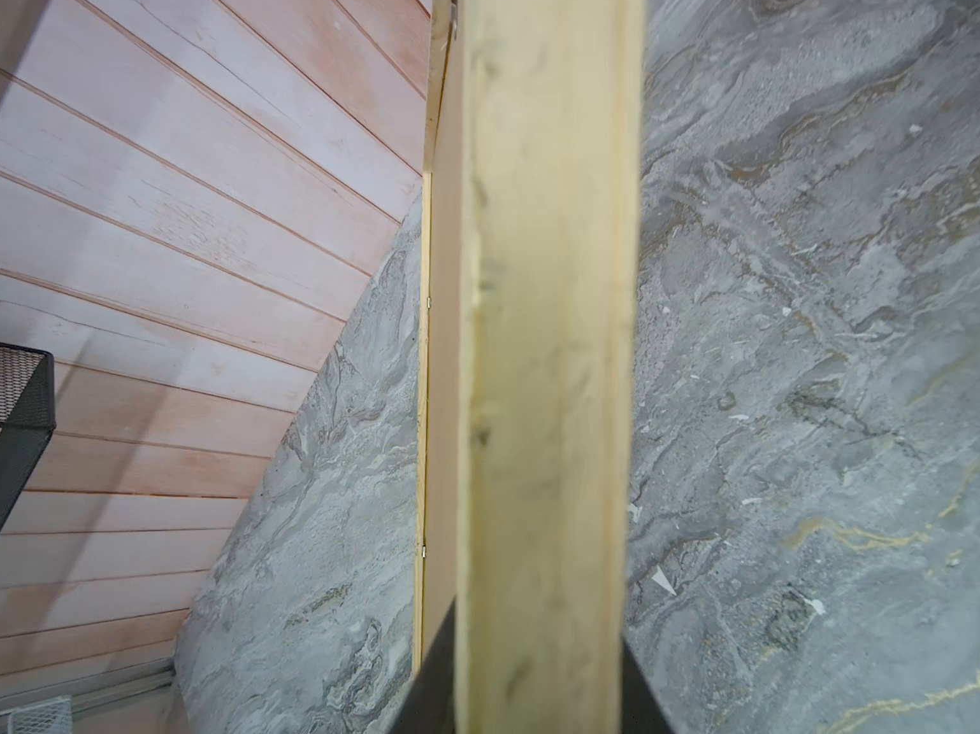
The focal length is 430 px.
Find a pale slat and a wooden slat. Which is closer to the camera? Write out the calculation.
Pale slat: pixel (152, 350), depth ≈ 46.2 cm
Wooden slat: pixel (157, 3), depth ≈ 35.7 cm
Comparison: 35.7 < 46.2
Answer: wooden slat
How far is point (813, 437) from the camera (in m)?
0.29
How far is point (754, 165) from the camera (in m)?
0.35
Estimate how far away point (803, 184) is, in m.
0.33
